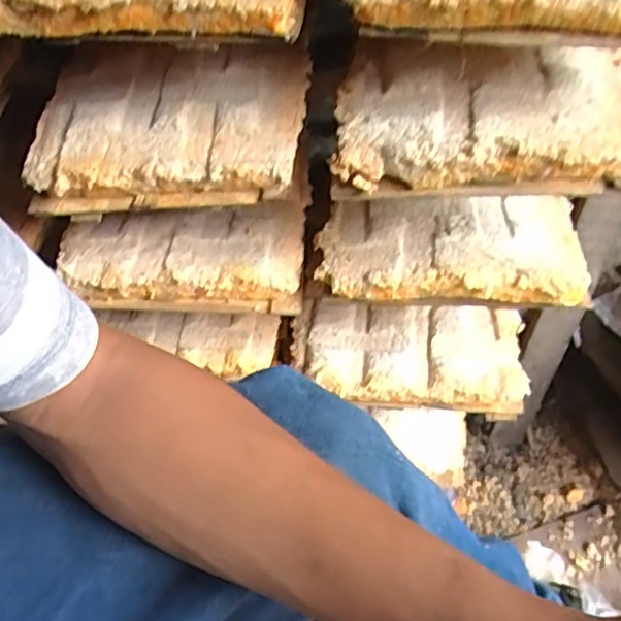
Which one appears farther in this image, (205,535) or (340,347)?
(340,347)

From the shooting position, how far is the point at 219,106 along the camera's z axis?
52.4 cm

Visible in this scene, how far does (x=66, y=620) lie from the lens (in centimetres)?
30.9

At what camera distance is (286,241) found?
61.0cm

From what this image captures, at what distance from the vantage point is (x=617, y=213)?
2.027 ft

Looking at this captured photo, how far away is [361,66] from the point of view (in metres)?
0.545

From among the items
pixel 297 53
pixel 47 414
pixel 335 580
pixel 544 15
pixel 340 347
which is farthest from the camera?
pixel 340 347

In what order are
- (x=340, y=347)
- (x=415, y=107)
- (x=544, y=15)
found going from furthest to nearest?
(x=340, y=347)
(x=415, y=107)
(x=544, y=15)

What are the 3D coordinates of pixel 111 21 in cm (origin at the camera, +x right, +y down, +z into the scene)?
(-13.2, -19.2, 41.7)

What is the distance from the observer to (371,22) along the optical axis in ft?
1.339

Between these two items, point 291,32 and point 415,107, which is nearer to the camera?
point 291,32

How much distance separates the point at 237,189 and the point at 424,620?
36.0 cm

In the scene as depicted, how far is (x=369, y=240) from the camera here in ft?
1.875

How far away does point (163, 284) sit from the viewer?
1.845ft

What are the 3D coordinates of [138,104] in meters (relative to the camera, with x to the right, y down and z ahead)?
(-0.147, -0.176, 0.536)

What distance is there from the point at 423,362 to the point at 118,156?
34.8cm

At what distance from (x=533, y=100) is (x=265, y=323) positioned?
35.6 cm

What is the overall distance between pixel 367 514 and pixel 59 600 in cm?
16.9

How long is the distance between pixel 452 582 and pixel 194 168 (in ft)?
1.219

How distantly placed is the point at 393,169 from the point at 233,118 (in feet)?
0.480

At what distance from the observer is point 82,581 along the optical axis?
0.309 meters

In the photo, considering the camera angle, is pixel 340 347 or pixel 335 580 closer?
pixel 335 580

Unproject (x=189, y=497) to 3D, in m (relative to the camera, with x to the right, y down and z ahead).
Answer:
(-0.053, 0.081, 0.272)
